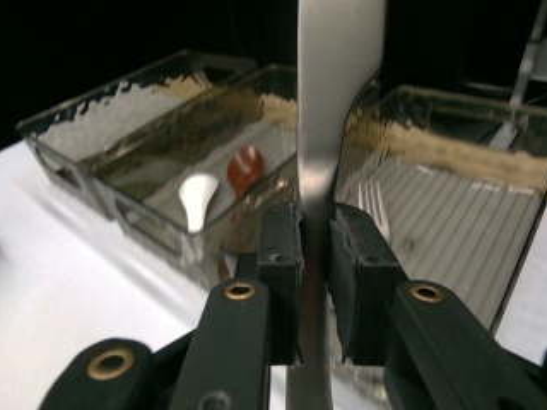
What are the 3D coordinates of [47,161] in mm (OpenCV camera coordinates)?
(-256, -49, 417)

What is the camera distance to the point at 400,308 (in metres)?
0.068

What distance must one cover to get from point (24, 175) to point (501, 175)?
56.4 centimetres

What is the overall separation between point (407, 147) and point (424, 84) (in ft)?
4.267

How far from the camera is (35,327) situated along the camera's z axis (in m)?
0.299

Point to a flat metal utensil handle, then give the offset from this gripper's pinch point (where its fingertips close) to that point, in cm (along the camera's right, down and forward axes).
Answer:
(330,110), offset (0.4, -3.1, -2.5)

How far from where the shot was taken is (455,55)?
1346 mm

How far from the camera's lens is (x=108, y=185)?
30.4 centimetres

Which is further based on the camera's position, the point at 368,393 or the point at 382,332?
the point at 368,393

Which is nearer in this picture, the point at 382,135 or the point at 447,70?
the point at 382,135

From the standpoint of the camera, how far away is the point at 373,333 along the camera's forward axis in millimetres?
76

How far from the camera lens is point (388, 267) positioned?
0.239 feet

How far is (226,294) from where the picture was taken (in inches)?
2.76

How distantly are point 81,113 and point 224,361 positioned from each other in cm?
50.8

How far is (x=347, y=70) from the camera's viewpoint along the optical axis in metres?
0.084

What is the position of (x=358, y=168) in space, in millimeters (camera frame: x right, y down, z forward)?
(86, -37, 377)

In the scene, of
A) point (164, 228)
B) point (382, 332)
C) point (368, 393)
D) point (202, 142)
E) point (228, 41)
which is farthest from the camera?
point (228, 41)

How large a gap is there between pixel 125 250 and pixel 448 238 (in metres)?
0.290
